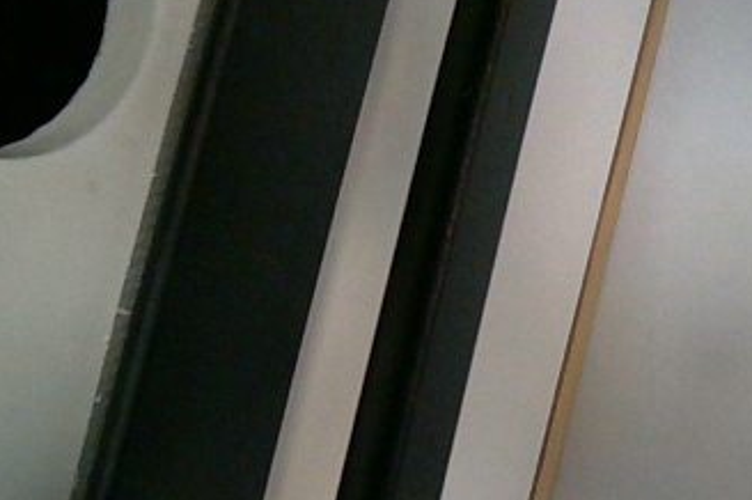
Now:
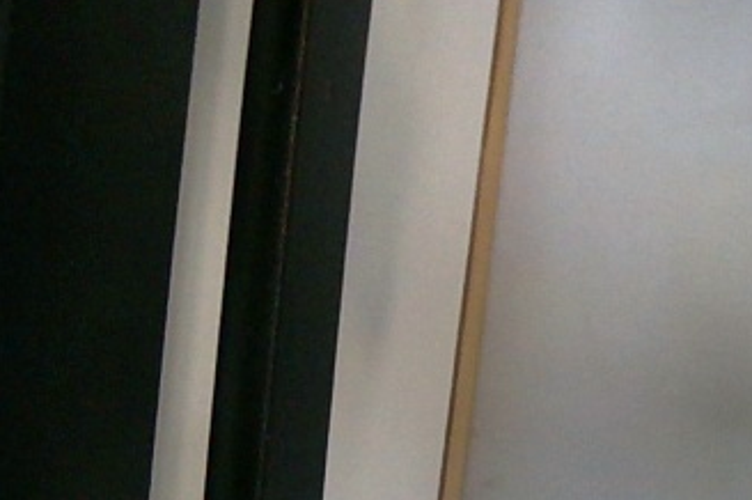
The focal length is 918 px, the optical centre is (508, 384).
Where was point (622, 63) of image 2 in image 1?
[743, 139]
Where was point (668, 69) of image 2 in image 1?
out of view
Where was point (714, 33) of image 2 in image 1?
out of view
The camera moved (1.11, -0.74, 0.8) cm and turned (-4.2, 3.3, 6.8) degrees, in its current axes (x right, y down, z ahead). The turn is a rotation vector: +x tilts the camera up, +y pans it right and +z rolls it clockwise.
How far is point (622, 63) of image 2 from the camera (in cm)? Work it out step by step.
Match in image 1: (743, 139)
Lens distortion: small
Without the rotation = (743, 139) rotated by (4.2, -3.3, -6.8) degrees = (658, 45)
Shift in x = 658 - 622 = 36 px
Pixels from centre = 658 - 508 = 150 px
Depth = (focal length × move right - pixels from centre × move ahead) / shift = (918 × 1.11 - 150 × 0.8) / 36 = (1018.98 - 120) / 36 = 898.98 / 36 = 25.0 cm
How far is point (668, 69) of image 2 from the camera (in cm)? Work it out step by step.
Match in image 1: out of view, so can't triangulate
Depth by eye ≈ 24.5 cm
